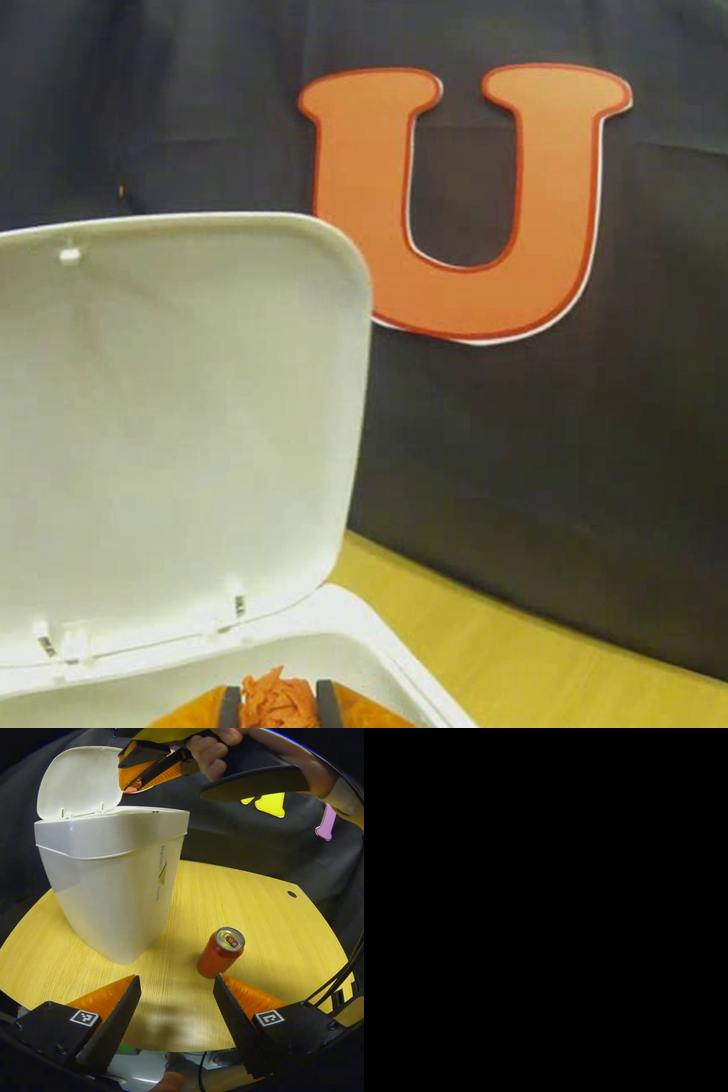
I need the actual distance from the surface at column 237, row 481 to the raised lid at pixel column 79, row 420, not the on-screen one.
7.3 centimeters
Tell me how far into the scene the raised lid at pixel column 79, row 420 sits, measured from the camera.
16.9 centimeters
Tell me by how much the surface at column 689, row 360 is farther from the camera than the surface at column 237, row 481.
18.6 centimeters
